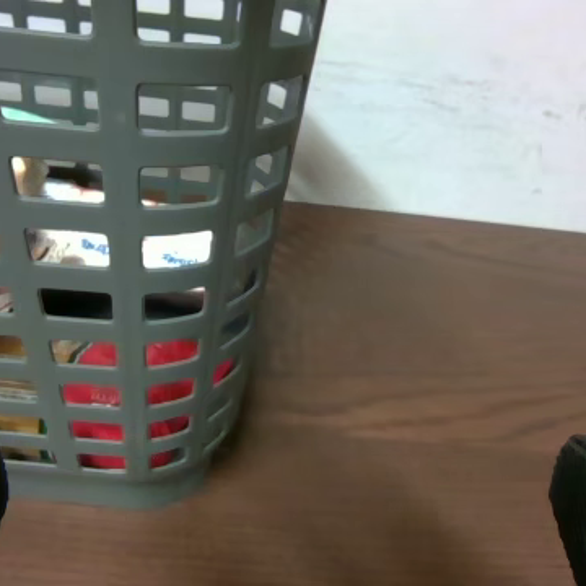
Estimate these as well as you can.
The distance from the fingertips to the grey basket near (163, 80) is 9.9 centimetres.
